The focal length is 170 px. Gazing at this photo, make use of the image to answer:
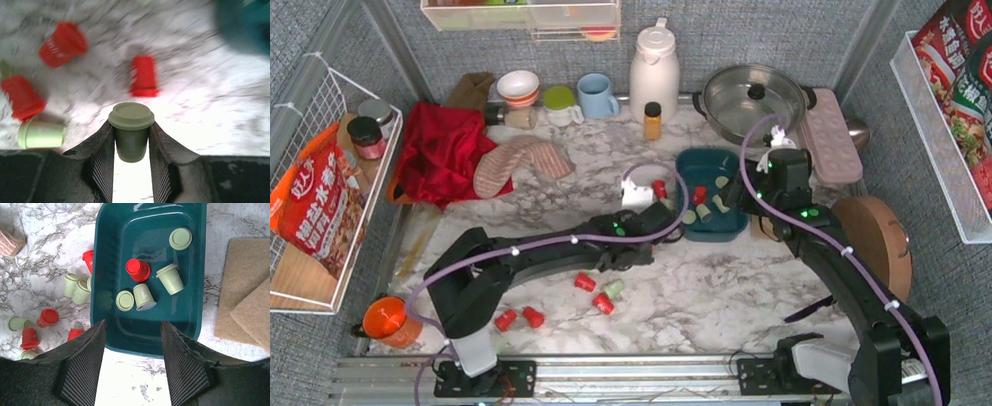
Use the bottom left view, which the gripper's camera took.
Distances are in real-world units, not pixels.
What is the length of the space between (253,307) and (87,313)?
0.285m

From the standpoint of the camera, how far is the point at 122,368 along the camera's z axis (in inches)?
12.47

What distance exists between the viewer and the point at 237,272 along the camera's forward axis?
24.2 cm

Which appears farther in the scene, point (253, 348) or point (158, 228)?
point (158, 228)

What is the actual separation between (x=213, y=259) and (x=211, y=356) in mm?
230

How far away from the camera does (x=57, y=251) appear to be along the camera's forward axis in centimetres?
38.8

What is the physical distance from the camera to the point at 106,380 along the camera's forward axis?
32.8 centimetres

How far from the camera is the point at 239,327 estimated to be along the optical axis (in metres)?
0.239

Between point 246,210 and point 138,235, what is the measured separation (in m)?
0.170

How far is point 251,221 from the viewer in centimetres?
24.5

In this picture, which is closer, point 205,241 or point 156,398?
point 205,241

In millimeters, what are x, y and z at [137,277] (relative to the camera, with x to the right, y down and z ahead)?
(4, -44, 279)

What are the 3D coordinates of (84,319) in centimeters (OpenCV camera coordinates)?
(-10.4, 3.1, 35.2)

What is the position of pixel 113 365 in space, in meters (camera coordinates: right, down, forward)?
(-0.042, 0.116, 0.324)

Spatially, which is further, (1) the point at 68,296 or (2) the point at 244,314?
(1) the point at 68,296

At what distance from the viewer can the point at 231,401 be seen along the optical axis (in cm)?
4.7

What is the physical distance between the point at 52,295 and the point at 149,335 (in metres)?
0.245

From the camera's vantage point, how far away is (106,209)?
0.268 m

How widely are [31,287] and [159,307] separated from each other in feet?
1.071

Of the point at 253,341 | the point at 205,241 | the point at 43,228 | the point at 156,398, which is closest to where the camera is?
the point at 205,241

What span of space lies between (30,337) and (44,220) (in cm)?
28.0

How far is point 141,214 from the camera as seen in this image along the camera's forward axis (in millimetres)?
298

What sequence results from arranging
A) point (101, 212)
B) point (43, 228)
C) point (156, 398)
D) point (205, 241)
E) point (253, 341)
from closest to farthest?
point (205, 241) < point (253, 341) < point (101, 212) < point (156, 398) < point (43, 228)
